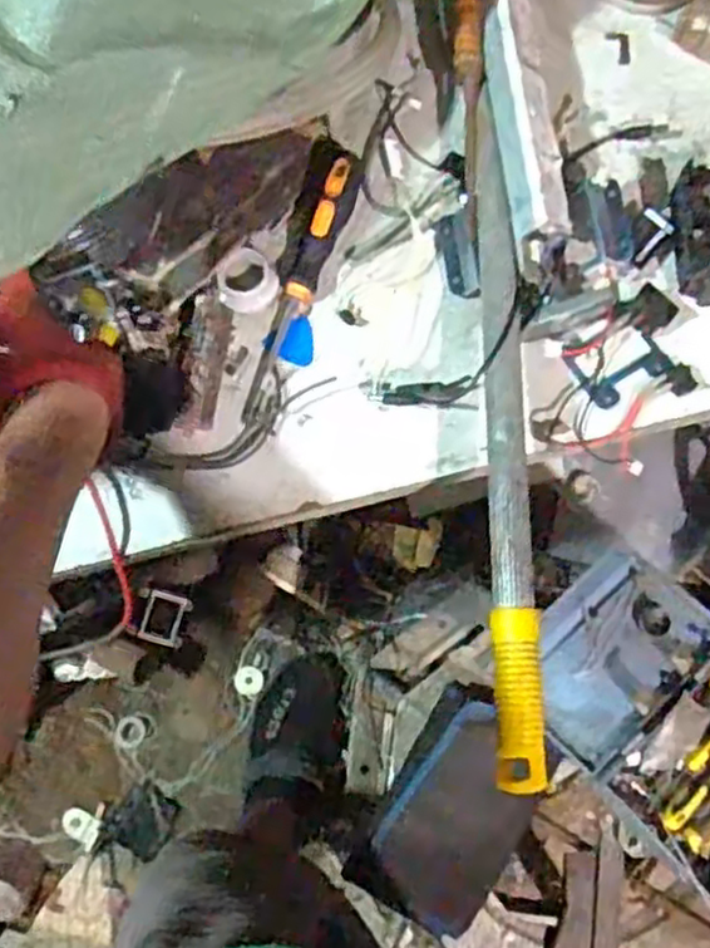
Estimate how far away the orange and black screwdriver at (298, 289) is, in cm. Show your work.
Opposite edges: (335, 140), (249, 423)
Physical size across the line of sight: about 20.9 cm
Size in the image = sqrt((335 - 249)^2 + (423 - 140)^2) = 296 px
Focal length: about 880 px
Distance = focal length * physical size / size in the image = 880 * 20.9 / 296 = 62.1 cm
